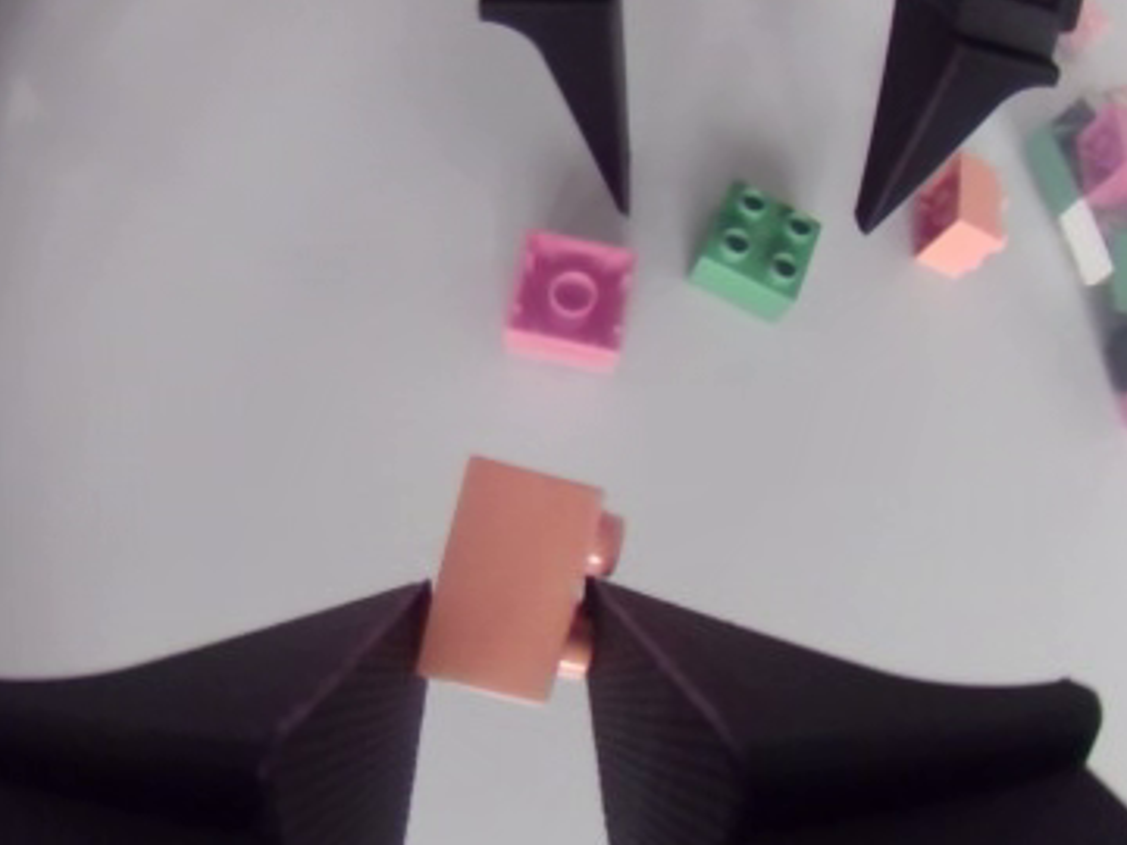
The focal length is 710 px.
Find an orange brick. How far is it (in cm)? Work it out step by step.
Position in the image: (518, 580)
Endpoints: (495, 692), (550, 473)
Apparent size = √((550 - 495)² + (692 - 473)²) = 226 px
True size ≈ 3.1 cm
Depth = focal length × true size / apparent size = 710 × 3.1 / 226 = 9.7 cm
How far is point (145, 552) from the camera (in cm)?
19.8
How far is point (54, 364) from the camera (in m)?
0.212
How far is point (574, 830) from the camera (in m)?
0.180
